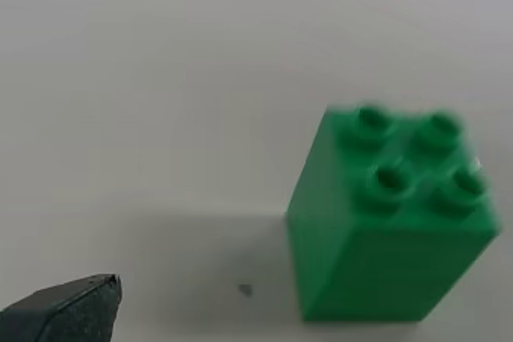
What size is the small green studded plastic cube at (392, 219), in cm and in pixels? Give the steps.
Real span ≈ 5.0 cm
Opposite edges: (392, 111), (392, 321)
Span in the image = 321 - 111 = 210 px
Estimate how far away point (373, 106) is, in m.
0.129
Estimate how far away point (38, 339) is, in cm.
6.9
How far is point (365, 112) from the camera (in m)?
0.129
